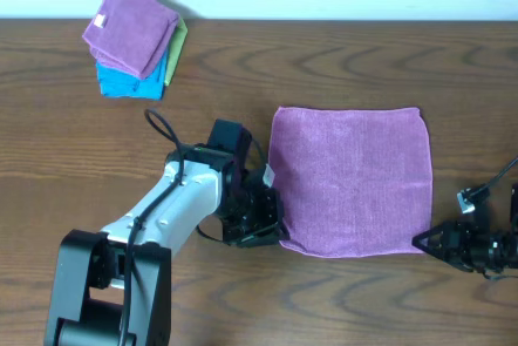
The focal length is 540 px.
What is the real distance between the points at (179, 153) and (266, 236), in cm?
21.1
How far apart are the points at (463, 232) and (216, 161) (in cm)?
38.9
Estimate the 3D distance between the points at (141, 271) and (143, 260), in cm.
0.9
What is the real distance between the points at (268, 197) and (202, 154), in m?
0.174
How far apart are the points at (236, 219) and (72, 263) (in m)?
0.316
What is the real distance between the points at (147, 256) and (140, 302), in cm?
3.9
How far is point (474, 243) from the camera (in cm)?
81.8
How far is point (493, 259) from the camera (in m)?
0.801
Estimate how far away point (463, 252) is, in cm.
80.4
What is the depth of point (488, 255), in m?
0.804
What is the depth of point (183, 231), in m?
0.561
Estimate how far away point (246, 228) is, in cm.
78.4
